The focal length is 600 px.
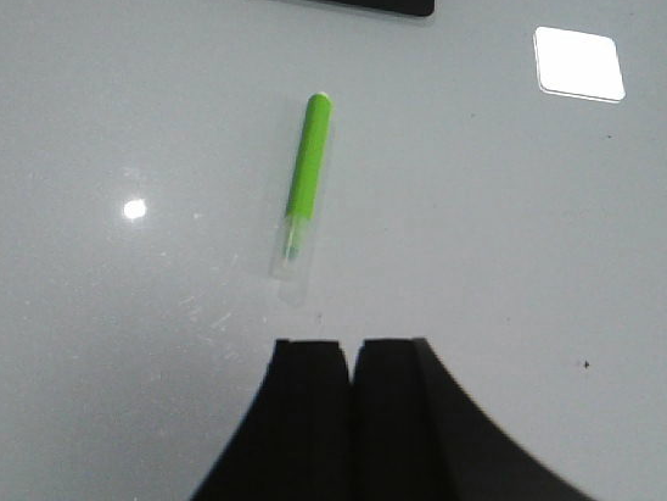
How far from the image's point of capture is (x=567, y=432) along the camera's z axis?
0.315 metres

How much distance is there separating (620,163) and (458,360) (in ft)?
0.626

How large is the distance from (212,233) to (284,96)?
0.115 meters

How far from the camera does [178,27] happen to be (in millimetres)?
419

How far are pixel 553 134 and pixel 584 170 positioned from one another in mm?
33

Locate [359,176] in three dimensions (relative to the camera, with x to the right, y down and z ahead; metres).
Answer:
(0.017, -0.047, 0.377)

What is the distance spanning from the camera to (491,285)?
0.350 m

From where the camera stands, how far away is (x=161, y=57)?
15.90 inches

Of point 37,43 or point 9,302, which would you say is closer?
point 9,302

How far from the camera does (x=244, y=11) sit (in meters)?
0.434

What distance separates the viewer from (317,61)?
0.420m

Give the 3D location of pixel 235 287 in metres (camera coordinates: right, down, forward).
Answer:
(-0.054, 0.020, 0.332)

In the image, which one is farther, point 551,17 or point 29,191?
point 551,17

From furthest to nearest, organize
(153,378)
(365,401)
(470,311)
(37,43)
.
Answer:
1. (37,43)
2. (470,311)
3. (153,378)
4. (365,401)

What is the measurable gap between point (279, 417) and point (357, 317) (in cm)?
24.1

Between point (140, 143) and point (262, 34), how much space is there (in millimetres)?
125

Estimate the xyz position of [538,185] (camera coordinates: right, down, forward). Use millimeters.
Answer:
(134, -42, 389)

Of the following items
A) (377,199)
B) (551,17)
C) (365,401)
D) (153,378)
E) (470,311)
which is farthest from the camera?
(551,17)

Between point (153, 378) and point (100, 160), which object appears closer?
point (153, 378)

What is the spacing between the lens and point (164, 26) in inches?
16.48

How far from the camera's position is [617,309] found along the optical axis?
35.3 cm

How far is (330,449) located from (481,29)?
0.433 meters

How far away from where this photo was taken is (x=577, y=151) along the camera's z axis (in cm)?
40.7
